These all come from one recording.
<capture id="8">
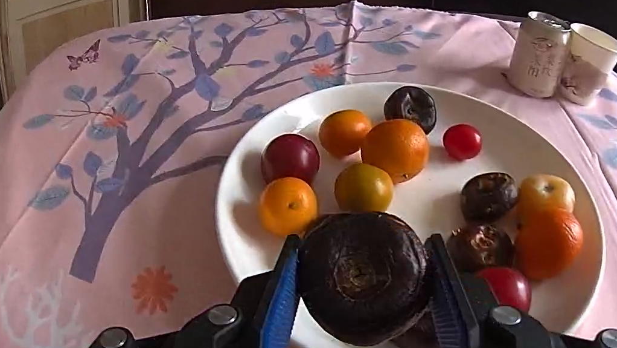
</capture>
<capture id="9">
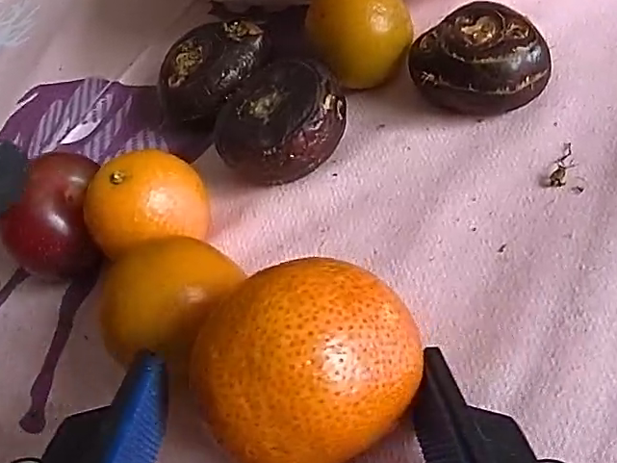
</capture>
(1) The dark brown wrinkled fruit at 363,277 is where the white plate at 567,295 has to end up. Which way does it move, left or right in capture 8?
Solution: left
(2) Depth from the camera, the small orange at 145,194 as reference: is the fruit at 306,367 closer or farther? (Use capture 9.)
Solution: closer
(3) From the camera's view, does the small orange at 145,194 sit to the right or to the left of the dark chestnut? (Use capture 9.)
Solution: left
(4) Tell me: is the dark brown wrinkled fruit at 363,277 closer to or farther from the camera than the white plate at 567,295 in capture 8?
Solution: closer
